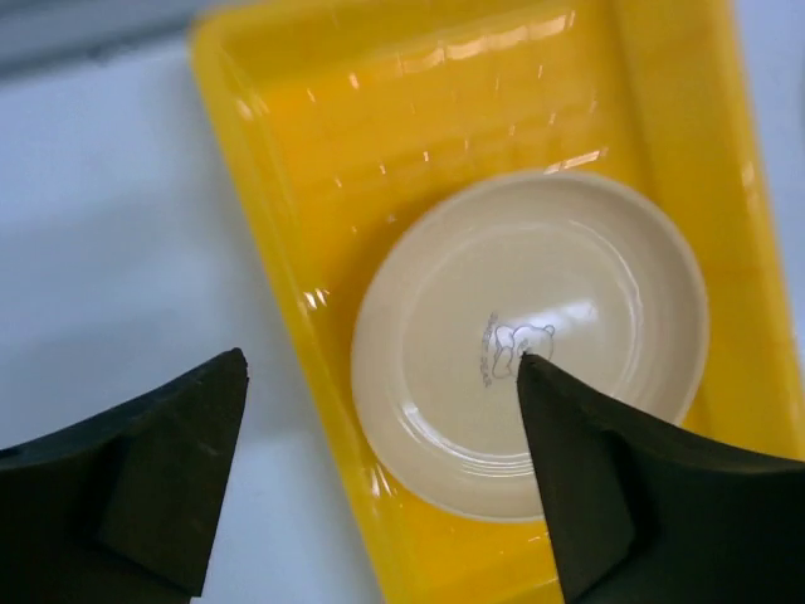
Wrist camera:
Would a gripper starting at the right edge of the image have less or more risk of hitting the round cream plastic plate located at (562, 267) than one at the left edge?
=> More
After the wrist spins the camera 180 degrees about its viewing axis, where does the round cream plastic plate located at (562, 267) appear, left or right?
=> Left
